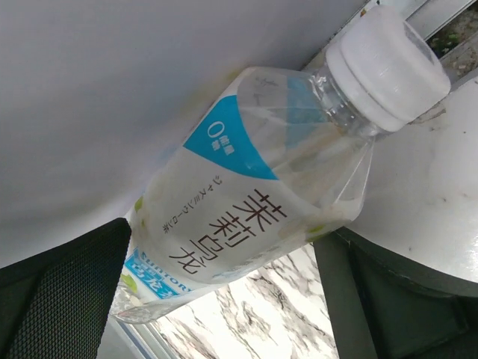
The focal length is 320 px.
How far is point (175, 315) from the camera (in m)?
0.28
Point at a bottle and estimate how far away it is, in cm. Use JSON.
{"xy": [253, 188], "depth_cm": 10.7}
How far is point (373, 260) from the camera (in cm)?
9.3
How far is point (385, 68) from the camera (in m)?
0.09
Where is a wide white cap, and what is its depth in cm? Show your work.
Position in the image: (388, 63)
Opposite edges: (350, 100), (423, 39)
Span in the image = √((423 - 350)² + (100 - 39)²) = 95 px
True span ≈ 2.7 cm
Distance from the camera = focal length · true span / span in the image = 320 · 2.7 / 95 = 9.1 cm
